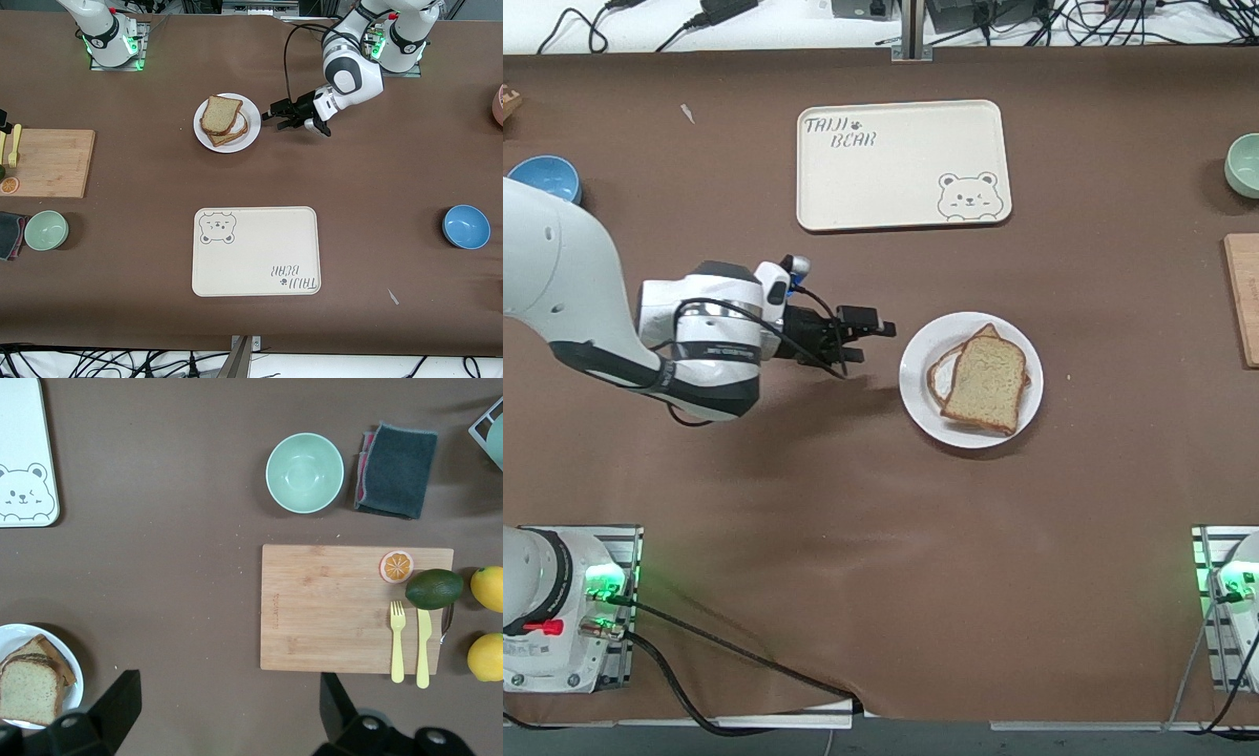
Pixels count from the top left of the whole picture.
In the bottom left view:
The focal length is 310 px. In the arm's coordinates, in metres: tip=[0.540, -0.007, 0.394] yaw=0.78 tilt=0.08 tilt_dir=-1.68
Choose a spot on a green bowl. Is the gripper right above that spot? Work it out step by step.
Green bowl: at (304, 472)
Where the gripper would land: (259, 564)
Gap right in the image ≈ 0.078 m
Gap up in the image ≈ 0.158 m
Image right, in the arm's axes = (cos(yaw), sin(yaw)) = (cos(0.78), sin(0.78)) = (0.711, 0.703)
Image up, in the arm's axes = (-sin(yaw), cos(yaw)) = (-0.703, 0.711)
Move = gap right × image right + gap up × image up = 0.078 × (0.711, 0.703) + 0.158 × (-0.703, 0.711) = (-0.056, 0.167) m
Goal = tip + move = (0.540, -0.007) + (-0.056, 0.167) = (0.484, 0.160) m
Length of the move = √((-0.056)² + 0.167²) = 0.176 m
Lined up (within 0.02 m)? 0.176 ≥ 0.02, so no
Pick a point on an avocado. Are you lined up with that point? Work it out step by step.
Avocado: at (433, 588)
Where the gripper would land: (259, 564)
Gap right in the image ≈ 0.276 m
Gap up in the image ≈ -0.028 m
Image right, in the arm's axes = (cos(yaw), sin(yaw)) = (cos(0.78), sin(0.78)) = (0.711, 0.703)
Image up, in the arm's axes = (-sin(yaw), cos(yaw)) = (-0.703, 0.711)
Move = gap right × image right + gap up × image up = 0.276 × (0.711, 0.703) + (-0.028) × (-0.703, 0.711) = (0.216, 0.174) m
Goal = tip + move = (0.540, -0.007) + (0.216, 0.174) = (0.756, 0.167) m
Length of the move = √(0.216² + 0.174²) = 0.277 m
Lined up (within 0.02 m)? 0.277 ≥ 0.02, so no
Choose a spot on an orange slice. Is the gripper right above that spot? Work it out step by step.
Orange slice: at (395, 567)
Where the gripper would land: (259, 564)
Gap right in the image ≈ 0.236 m
Gap up in the image ≈ -0.003 m
Image right, in the arm's axes = (cos(yaw), sin(yaw)) = (cos(0.78), sin(0.78)) = (0.711, 0.703)
Image up, in the arm's axes = (-sin(yaw), cos(yaw)) = (-0.703, 0.711)
Move = gap right × image right + gap up × image up = 0.236 × (0.711, 0.703) + (-0.003) × (-0.703, 0.711) = (0.170, 0.164) m
Goal = tip + move = (0.540, -0.007) + (0.170, 0.164) = (0.710, 0.157) m
Length of the move = √(0.170² + 0.164²) = 0.236 m
Lined up (within 0.02 m)? 0.236 ≥ 0.02, so no
